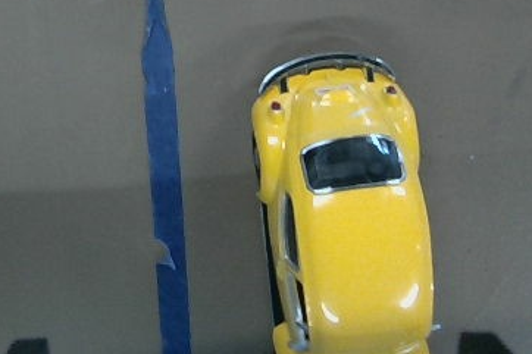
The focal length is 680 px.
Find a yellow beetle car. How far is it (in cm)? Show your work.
Location: (337, 152)
Endpoints: (268, 249), (428, 232)
Apparent size = sqrt((428 - 268)**2 + (249 - 232)**2) = 161 px
Actual size ~ 4.5 cm
Depth = focal length * actual size / apparent size = 680 * 4.5 / 161 = 19.0 cm
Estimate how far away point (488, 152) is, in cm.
22.3
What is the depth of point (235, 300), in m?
0.23
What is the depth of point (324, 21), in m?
0.21
